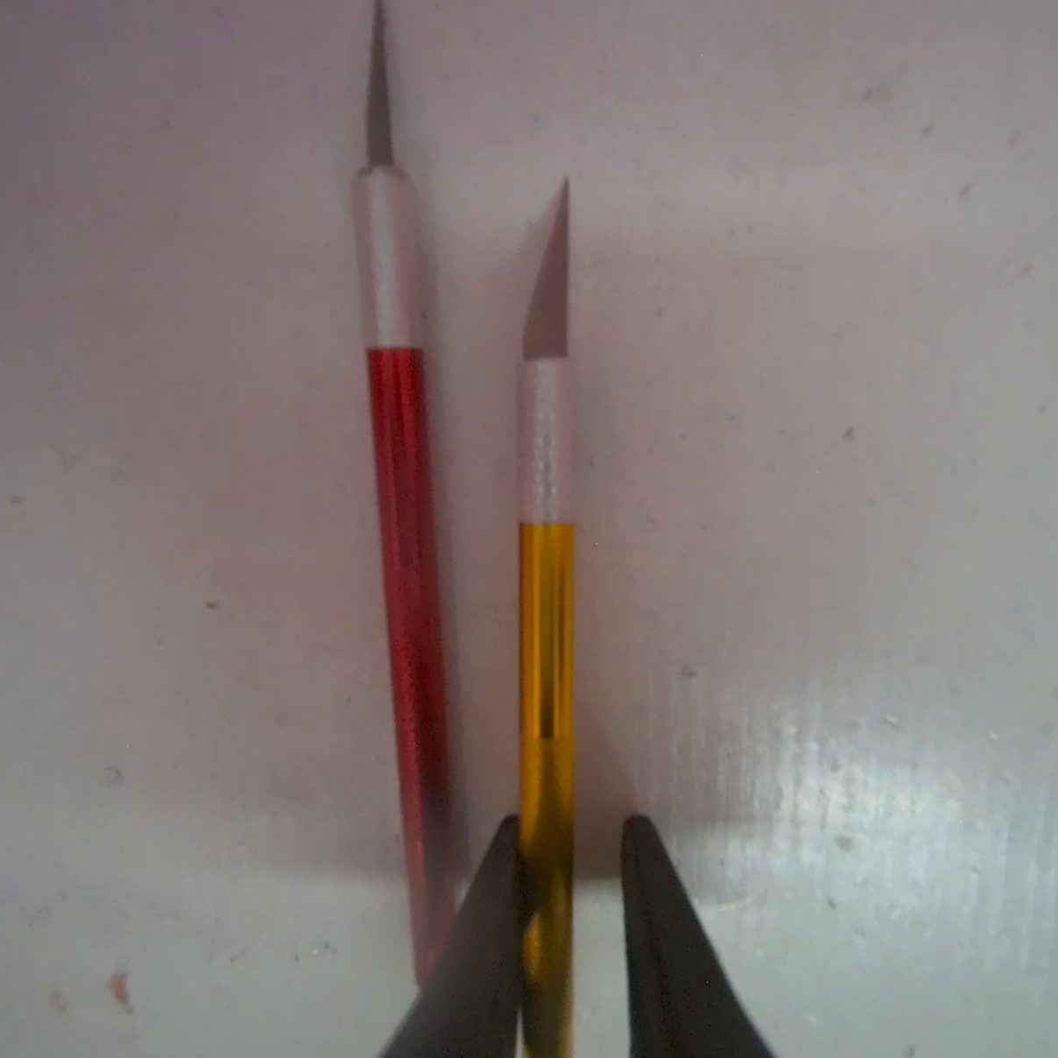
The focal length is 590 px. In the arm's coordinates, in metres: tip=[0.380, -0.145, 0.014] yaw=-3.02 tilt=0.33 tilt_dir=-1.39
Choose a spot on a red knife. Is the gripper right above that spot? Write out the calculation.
Red knife: at (406, 549)
Spot straight below the gripper: (573, 855)
Offset right in the picture ≈ -0.023 m
Offset up in the picture ≈ 0.048 m
Picture right, in the arm's axes = (cos(yaw), sin(yaw)) = (cos(-3.02), sin(-3.02)) = (-0.993, -0.121)
Picture up, in the arm's axes = (-sin(yaw), cos(yaw)) = (0.121, -0.993)
Move = offset right × picture right + offset up × picture up = -0.023 × (-0.993, -0.121) + 0.048 × (0.121, -0.993) = (0.029, -0.045) m
Goal = tip + move = (0.380, -0.145) + (0.029, -0.045) = (0.409, -0.190) m
Distance to move = √(0.029² + (-0.045)²) = 0.054 m
Lined up (within 0.02 m)? 0.054 ≥ 0.02, so no
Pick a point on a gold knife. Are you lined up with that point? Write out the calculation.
Gold knife: at (545, 642)
Spot straight below the gripper: (573, 855)
Offset right in the picture ≈ -0.004 m
Offset up in the picture ≈ 0.037 m
Picture right, in the arm's axes = (cos(yaw), sin(yaw)) = (cos(-3.02), sin(-3.02)) = (-0.993, -0.121)
Picture up, in the arm's axes = (-sin(yaw), cos(yaw)) = (0.121, -0.993)
Move = offset right × picture right + offset up × picture up = -0.004 × (-0.993, -0.121) + 0.037 × (0.121, -0.993) = (0.008, -0.036) m
Goal = tip + move = (0.380, -0.145) + (0.008, -0.036) = (0.388, -0.181) m
Distance to move = √(0.008² + (-0.036)²) = 0.037 m
Lined up (within 0.02 m)? 0.037 ≥ 0.02, so no
